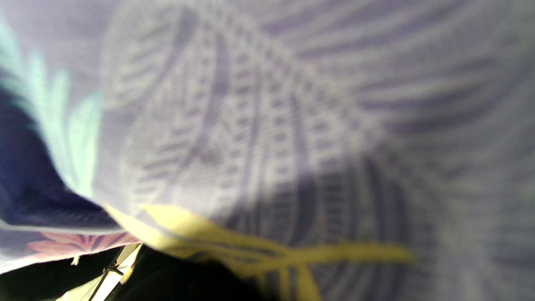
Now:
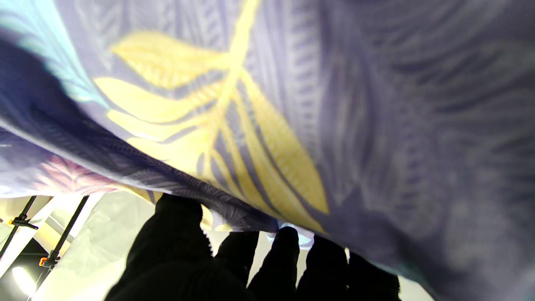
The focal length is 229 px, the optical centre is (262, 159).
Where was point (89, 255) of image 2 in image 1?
out of view
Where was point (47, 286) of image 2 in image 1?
out of view
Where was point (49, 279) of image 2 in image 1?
out of view
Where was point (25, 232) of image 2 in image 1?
[111, 278]
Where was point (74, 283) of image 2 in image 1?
out of view
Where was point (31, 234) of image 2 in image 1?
[116, 280]
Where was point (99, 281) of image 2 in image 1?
out of view
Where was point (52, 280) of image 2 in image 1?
out of view
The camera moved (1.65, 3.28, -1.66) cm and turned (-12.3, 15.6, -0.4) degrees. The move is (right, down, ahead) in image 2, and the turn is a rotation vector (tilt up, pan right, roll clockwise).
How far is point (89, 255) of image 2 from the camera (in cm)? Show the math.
Match in image 1: out of view, so can't triangulate
Depth ~ 77.4 cm
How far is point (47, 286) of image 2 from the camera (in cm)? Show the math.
Match in image 1: out of view, so can't triangulate
Depth ~ 78.1 cm
